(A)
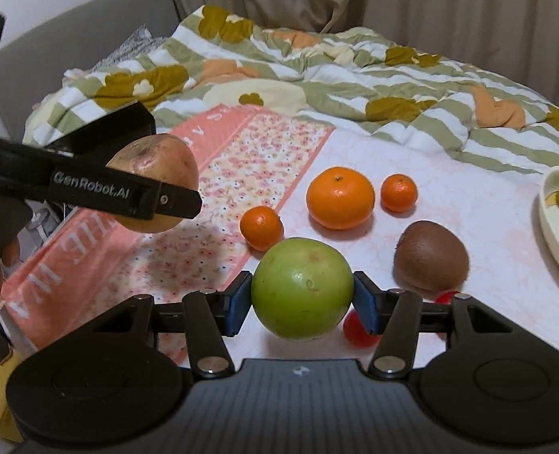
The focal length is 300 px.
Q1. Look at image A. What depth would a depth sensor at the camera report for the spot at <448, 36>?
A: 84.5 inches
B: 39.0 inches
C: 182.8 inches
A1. B

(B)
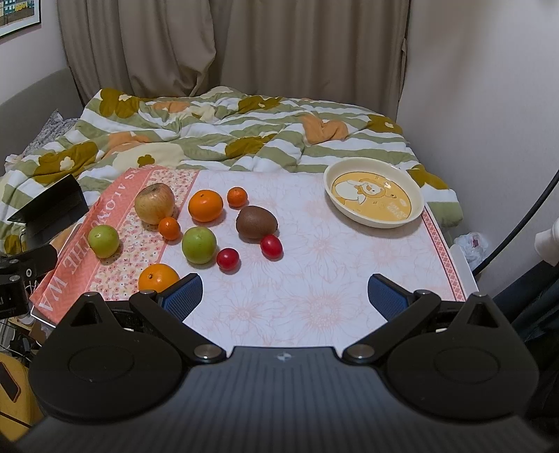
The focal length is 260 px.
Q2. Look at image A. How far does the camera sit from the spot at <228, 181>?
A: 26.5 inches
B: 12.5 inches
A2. B

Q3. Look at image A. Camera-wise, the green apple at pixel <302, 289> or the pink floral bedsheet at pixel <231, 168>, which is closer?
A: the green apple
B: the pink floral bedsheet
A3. A

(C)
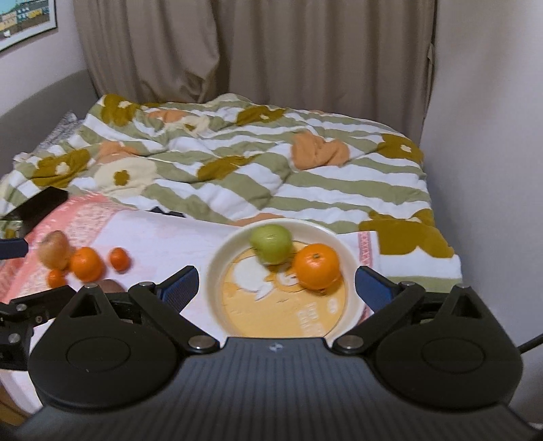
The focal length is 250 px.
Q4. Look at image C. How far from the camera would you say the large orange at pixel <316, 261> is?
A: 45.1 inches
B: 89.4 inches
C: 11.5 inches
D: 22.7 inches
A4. C

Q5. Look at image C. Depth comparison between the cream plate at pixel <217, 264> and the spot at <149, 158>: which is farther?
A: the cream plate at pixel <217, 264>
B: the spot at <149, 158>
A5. B

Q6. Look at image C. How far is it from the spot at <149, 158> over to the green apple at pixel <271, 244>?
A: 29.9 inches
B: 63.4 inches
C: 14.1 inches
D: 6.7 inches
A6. A

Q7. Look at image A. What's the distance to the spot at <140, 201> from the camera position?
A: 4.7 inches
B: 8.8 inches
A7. A

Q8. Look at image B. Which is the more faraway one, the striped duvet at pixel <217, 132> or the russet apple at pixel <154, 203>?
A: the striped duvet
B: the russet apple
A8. A

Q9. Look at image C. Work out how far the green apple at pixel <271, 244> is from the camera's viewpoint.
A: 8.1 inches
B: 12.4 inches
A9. B

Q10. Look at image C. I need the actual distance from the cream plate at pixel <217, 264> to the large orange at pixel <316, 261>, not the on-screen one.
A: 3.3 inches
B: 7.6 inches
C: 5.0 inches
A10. C

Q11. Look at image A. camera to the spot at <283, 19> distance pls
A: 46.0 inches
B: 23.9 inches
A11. A

